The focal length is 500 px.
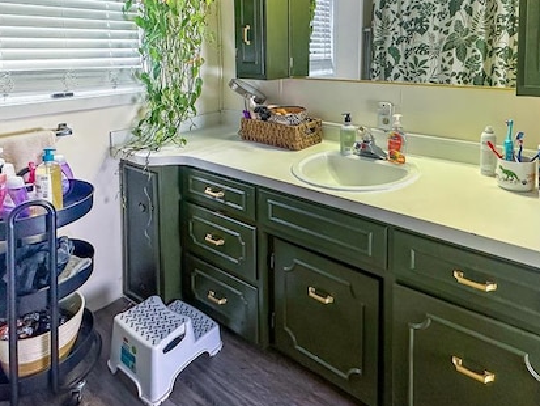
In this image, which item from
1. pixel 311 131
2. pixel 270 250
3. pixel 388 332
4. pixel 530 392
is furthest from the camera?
pixel 311 131

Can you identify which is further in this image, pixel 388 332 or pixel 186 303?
pixel 186 303

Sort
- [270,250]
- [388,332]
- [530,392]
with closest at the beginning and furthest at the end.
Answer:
[530,392] → [388,332] → [270,250]

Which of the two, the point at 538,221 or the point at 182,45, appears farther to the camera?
the point at 182,45

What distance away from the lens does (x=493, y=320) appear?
132 cm

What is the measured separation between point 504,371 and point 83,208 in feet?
4.95

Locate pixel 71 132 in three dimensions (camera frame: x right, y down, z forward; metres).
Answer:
(-0.85, -0.30, 2.24)

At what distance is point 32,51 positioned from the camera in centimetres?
213

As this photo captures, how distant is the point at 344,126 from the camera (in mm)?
2155

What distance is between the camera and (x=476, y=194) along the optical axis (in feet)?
5.28

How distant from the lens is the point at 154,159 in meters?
2.27

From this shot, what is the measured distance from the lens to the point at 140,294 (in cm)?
255

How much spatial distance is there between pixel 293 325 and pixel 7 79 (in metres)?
1.49

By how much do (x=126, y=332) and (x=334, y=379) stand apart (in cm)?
83

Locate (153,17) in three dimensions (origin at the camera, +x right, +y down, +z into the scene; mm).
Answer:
(-509, -817, 2255)

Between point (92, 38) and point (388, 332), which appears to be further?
point (92, 38)

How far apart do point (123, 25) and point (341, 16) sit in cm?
103

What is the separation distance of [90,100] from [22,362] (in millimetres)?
1131

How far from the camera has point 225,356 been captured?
7.29 ft

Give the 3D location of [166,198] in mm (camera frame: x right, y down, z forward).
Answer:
(-460, -22, 2312)

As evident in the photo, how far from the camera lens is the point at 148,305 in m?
2.18

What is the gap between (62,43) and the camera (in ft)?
7.28

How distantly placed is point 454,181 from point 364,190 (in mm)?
356
